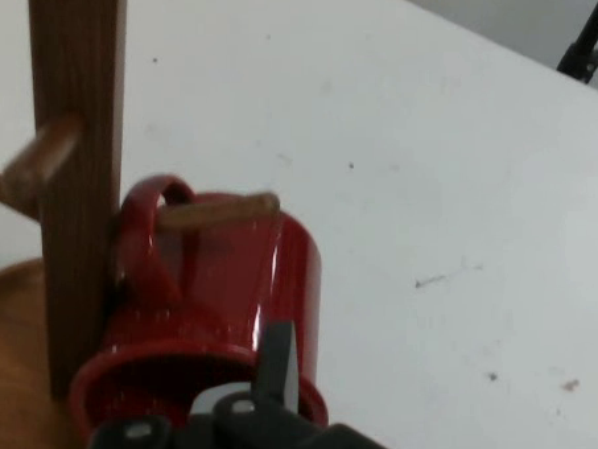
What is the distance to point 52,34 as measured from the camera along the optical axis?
21.7 cm

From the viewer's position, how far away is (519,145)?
576 millimetres

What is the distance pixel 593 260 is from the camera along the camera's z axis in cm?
52.0

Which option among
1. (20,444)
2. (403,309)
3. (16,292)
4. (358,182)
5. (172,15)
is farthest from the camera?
(172,15)

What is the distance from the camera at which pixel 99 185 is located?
261 millimetres

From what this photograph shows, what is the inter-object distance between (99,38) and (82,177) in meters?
0.055

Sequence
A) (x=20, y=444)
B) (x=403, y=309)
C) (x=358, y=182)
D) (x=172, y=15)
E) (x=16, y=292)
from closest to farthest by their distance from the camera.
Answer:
(x=20, y=444) → (x=16, y=292) → (x=403, y=309) → (x=358, y=182) → (x=172, y=15)

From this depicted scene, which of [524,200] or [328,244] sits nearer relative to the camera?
[328,244]

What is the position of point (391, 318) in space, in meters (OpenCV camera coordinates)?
(0.054, 0.055, 0.460)

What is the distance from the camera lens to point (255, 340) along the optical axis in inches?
11.20

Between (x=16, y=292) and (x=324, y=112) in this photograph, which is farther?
(x=324, y=112)

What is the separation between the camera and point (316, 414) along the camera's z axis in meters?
0.300

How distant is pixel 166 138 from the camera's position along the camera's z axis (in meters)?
0.513

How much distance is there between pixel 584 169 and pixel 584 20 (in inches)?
19.52

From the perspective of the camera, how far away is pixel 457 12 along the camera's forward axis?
1055 mm

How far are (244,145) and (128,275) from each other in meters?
0.247

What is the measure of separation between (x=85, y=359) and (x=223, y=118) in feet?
0.767

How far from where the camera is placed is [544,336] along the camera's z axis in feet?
1.551

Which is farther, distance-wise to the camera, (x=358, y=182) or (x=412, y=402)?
(x=358, y=182)

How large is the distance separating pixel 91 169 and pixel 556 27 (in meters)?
0.886

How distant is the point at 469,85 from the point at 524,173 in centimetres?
9.1

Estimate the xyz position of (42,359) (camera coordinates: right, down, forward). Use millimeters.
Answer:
(-122, 65, 389)

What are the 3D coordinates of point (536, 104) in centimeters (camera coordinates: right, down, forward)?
(18.2, -9.2, 61.0)
